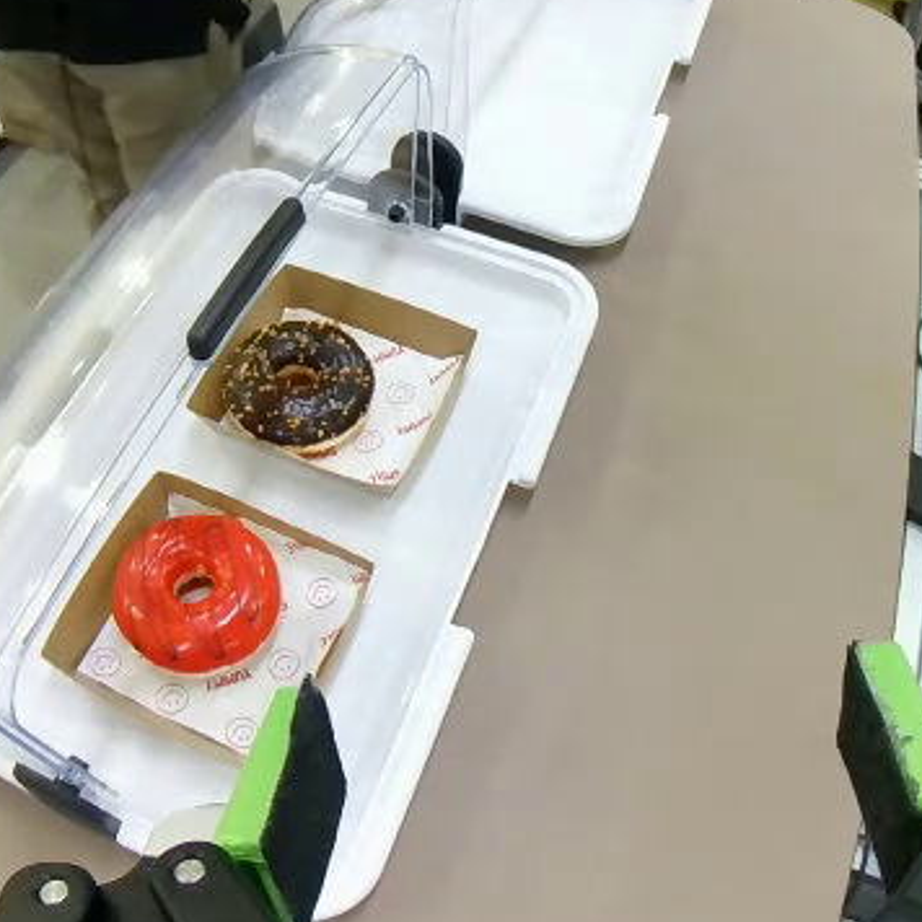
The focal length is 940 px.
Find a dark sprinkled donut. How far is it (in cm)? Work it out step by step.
Pixel: (301, 376)
Edge pixels: (226, 388), (374, 388)
Size in the image = 374 - 226 = 148 px
Physical size ≈ 9.2 cm
Depth = focal length * physical size / size in the image = 940 * 9.2 / 148 = 58.4 cm
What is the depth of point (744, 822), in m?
0.476
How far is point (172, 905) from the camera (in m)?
0.084
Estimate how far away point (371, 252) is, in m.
0.652
